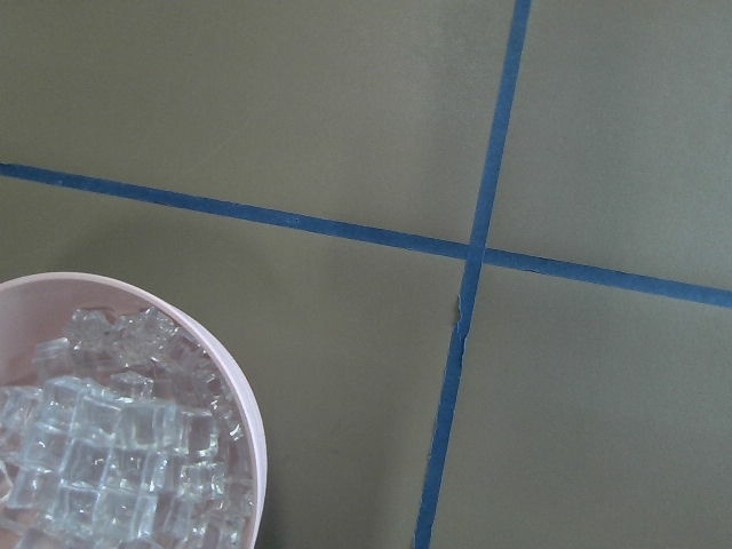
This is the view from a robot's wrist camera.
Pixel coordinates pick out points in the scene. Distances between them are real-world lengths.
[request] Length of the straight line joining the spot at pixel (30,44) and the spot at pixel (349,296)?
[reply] approximately 0.298 m
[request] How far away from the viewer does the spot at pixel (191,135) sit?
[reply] approximately 0.362 m
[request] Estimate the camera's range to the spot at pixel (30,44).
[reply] approximately 0.382 m
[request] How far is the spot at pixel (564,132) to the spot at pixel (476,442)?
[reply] approximately 0.203 m
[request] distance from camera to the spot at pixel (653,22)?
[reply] approximately 0.336 m
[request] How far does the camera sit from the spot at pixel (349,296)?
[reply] approximately 0.341 m
